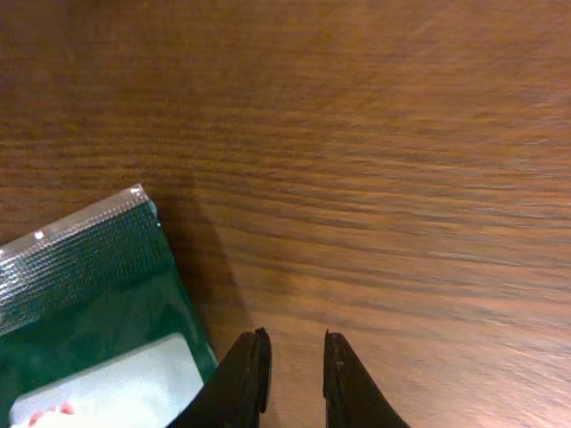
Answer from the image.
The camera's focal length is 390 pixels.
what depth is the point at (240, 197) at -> 124 mm
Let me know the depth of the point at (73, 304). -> 125 mm
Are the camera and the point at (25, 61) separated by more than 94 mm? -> yes
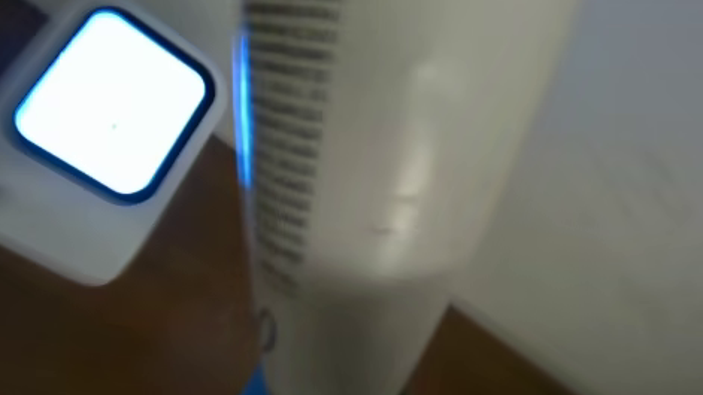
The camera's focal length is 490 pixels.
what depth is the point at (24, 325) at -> 245 mm
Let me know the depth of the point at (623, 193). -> 312 mm
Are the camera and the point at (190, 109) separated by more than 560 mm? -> no
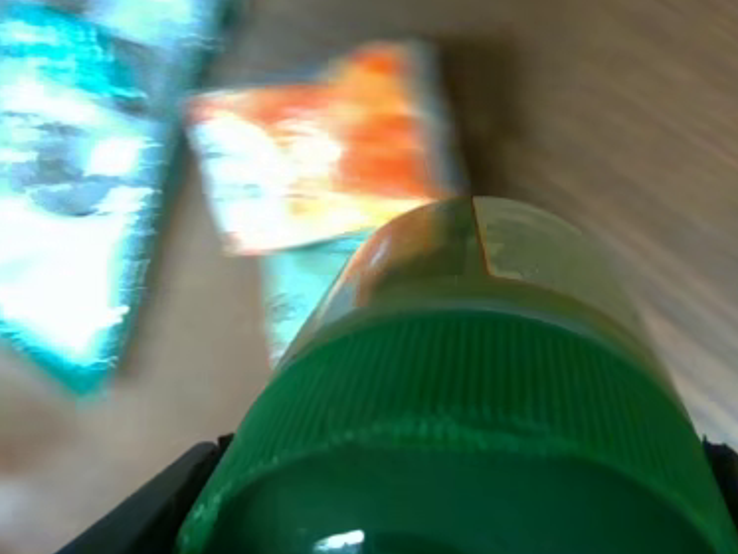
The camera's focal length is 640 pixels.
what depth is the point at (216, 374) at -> 269 mm
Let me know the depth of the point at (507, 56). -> 189 mm
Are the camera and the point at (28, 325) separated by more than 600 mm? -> no
